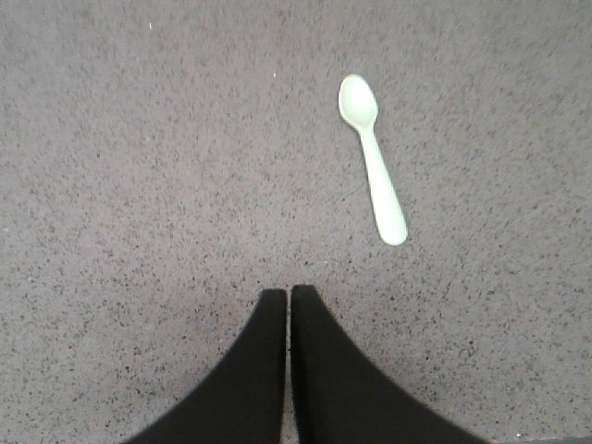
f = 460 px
What depth would a depth sensor at the camera report for the point at (346, 218)? [centimetres] Number only. Answer: 36.2
How much distance separates the camera from the spoon seen at (371, 157)? [centimetres] Number only. Answer: 37.4
Tell me the distance from the viewpoint to the point at (180, 181). [centimetres] Number only. Answer: 37.7
Along the viewing direction, how far away is the point at (206, 82)? [centimetres] Number only. Answer: 41.9
Please give distance of the point at (346, 218) from the spoon seen at (371, 157). [centimetres] Number only. Answer: 5.5
From the camera's point of view, is the point at (487, 107) or the point at (333, 372) farther away? Answer: point at (487, 107)
